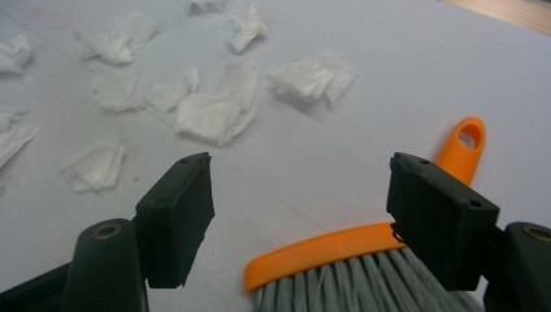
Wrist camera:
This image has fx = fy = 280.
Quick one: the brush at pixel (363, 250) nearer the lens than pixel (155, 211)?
No
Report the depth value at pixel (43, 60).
257 millimeters
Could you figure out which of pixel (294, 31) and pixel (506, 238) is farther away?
Pixel (294, 31)
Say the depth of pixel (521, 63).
261 millimeters
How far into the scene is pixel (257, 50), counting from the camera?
264 millimeters
